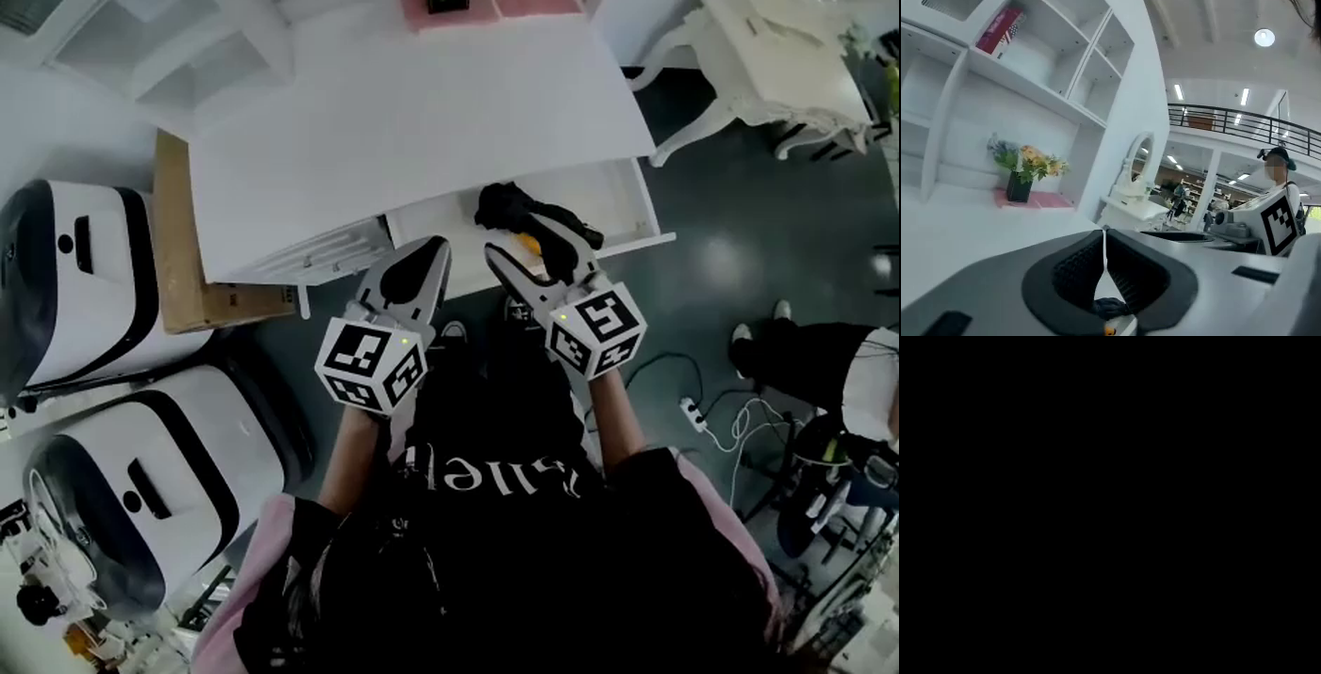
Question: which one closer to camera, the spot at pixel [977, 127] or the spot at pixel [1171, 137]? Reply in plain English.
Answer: The spot at pixel [977, 127] and the spot at pixel [1171, 137] differ in depth, and the closer of them is the spot at pixel [977, 127].

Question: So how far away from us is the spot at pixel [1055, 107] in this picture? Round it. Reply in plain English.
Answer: Looking through the camera, the spot at pixel [1055, 107] is about 65 centimetres away.

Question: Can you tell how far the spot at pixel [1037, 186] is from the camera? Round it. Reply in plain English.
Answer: The camera's distance to the spot at pixel [1037, 186] comes out to 79 centimetres.

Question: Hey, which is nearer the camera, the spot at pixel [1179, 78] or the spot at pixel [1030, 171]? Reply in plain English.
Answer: Between the spot at pixel [1179, 78] and the spot at pixel [1030, 171], the one that comes first in depth is the spot at pixel [1030, 171].

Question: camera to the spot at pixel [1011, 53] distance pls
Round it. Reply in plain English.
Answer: From where the picture was taken, the spot at pixel [1011, 53] is about 47 centimetres away.

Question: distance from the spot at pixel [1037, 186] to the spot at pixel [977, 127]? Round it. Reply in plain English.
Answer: distance from the spot at pixel [1037, 186] to the spot at pixel [977, 127] is roughly 46 centimetres

